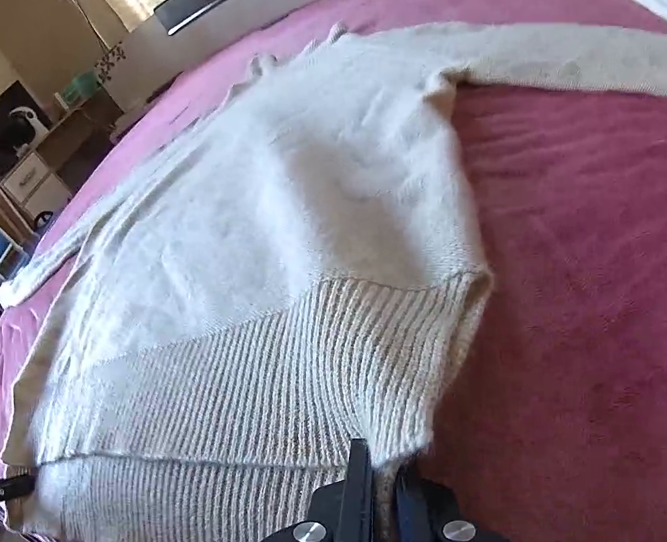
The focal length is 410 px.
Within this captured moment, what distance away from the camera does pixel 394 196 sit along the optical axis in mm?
227

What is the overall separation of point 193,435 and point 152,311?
132 mm

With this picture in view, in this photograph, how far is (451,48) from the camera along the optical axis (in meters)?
0.377

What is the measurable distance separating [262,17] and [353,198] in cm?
181.2

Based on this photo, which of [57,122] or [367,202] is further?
[57,122]

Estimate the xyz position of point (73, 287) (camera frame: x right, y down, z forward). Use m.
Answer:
(-0.318, 0.006, 0.435)

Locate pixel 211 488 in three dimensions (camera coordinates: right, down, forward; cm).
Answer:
(-5.6, 9.2, 15.8)

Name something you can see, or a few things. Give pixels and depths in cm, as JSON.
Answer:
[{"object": "sweater", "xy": [263, 247], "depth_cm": 25.7}]

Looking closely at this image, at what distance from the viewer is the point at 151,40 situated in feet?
5.844

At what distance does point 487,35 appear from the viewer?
37.3 centimetres

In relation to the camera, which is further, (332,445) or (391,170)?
(391,170)

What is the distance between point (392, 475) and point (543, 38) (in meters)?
0.414

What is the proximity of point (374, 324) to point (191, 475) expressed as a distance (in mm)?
113

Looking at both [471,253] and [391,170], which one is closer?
[471,253]

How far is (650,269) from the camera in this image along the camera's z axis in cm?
13.7

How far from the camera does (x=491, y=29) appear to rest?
0.385 metres

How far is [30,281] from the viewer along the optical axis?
59.6 centimetres

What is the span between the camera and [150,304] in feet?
0.962
